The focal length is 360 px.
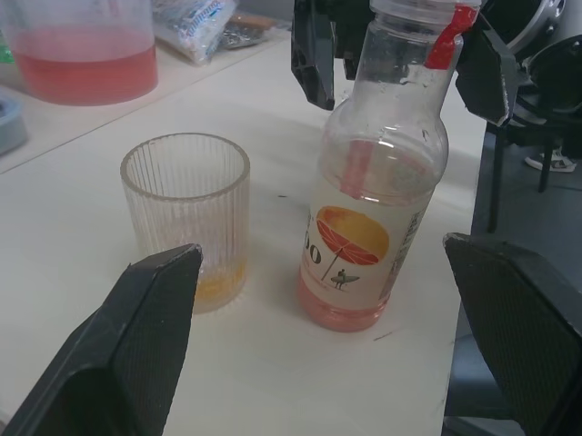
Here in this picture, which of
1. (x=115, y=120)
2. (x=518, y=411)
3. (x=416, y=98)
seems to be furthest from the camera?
(x=115, y=120)

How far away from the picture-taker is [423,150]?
0.506ft

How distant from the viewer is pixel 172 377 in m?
0.075

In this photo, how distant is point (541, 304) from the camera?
0.064 meters

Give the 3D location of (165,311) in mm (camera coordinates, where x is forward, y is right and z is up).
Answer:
(73, -26, -19)

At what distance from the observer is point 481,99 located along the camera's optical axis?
0.164 metres

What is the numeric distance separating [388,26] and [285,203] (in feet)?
0.638

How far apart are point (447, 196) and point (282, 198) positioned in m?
0.162

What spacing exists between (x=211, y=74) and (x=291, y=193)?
0.293 metres

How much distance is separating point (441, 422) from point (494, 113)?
158 millimetres

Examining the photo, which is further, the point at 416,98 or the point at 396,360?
the point at 396,360

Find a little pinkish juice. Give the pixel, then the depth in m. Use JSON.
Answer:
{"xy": [341, 308], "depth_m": 0.209}

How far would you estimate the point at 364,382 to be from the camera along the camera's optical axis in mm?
200

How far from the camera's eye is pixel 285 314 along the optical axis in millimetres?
230

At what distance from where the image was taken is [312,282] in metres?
0.212

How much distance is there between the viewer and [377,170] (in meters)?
0.157

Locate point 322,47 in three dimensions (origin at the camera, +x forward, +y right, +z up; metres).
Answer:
(0.159, 0.014, 0.076)

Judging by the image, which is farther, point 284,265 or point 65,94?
point 65,94
